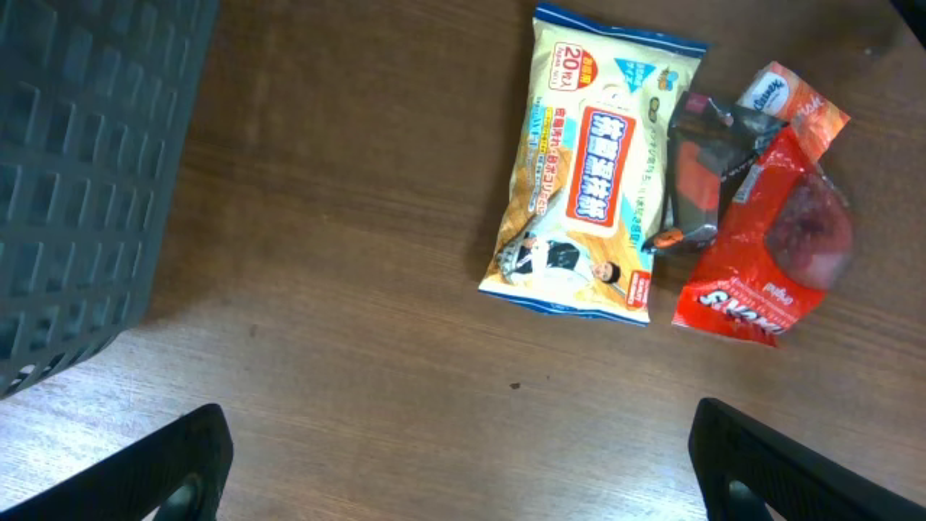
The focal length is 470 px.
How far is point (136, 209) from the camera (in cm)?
32.2
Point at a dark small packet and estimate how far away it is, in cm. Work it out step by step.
Location: (721, 132)
Endpoints: (691, 250), (733, 105)
Size in the image = sqrt((733 - 691)**2 + (250 - 105)**2) = 151 px
Physical size ~ 11.8 cm
Depth = focal length * physical size / size in the image = 470 * 11.8 / 151 = 36.7 cm
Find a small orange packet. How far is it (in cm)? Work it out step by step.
Location: (779, 94)
Endpoints: (754, 78), (832, 140)
Size in the image = sqrt((832 - 754)**2 + (140 - 78)**2) = 100 px
Physical size ~ 7.8 cm
Depth = focal length * physical size / size in the image = 470 * 7.8 / 100 = 36.7 cm
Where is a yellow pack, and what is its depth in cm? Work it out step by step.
Location: (570, 267)
Endpoints: (560, 312), (621, 28)
Size in the image = sqrt((621 - 560)**2 + (312 - 28)**2) = 290 px
Physical size ~ 22.3 cm
Depth = focal length * physical size / size in the image = 470 * 22.3 / 290 = 36.1 cm
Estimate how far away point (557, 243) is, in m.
0.34
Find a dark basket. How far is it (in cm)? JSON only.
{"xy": [102, 57], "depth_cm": 25.0}
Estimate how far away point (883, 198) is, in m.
0.39
